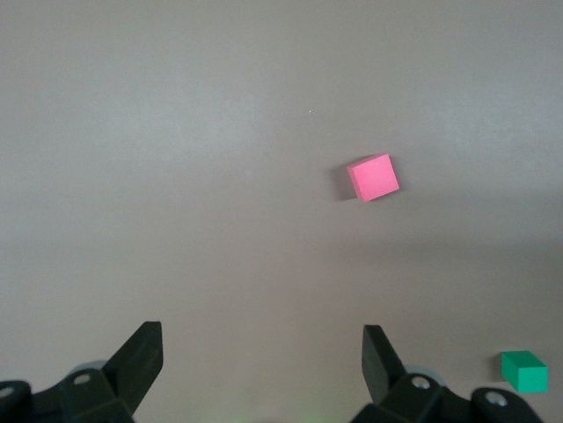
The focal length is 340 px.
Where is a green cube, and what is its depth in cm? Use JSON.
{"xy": [524, 371], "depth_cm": 60.0}
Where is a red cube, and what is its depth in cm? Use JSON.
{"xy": [373, 176], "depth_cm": 53.8}
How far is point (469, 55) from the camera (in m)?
0.556
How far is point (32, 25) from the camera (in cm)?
57.6
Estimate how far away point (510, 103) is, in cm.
56.6
